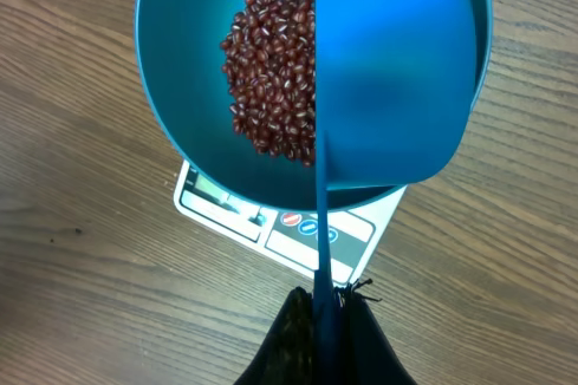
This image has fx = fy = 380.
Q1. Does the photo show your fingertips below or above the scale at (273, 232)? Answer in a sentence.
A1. The fingertips appear below the scale at (273, 232) in the photo.

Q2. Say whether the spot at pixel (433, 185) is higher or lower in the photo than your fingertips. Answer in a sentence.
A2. The spot at pixel (433, 185) is higher in the photo.

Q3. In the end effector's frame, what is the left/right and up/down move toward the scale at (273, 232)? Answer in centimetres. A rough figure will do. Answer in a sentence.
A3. The alignment correction needed for the scale at (273, 232) in the tool frame is 5 cm to the left and 9 cm down.

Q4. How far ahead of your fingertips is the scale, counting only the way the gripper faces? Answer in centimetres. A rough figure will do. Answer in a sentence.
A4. The axial distance from the jaws to the scale is 17 cm.

